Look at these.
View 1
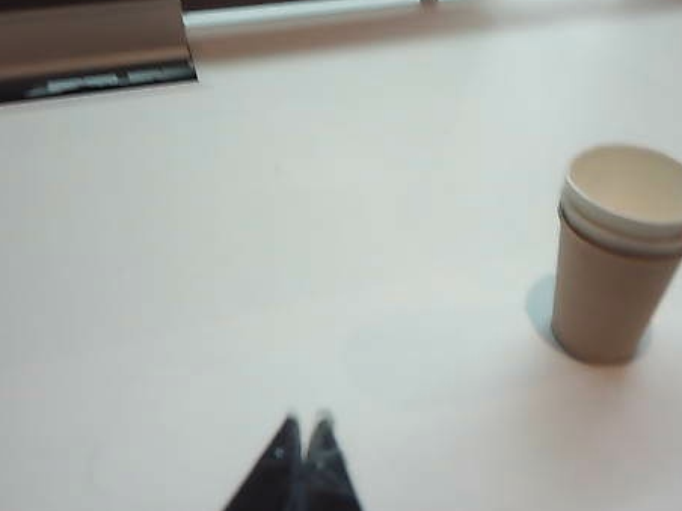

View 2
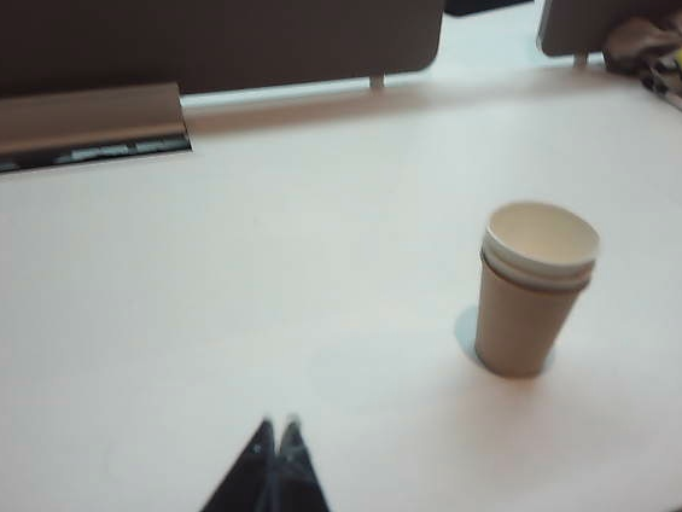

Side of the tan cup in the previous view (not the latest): right.
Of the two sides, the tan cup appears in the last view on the right.
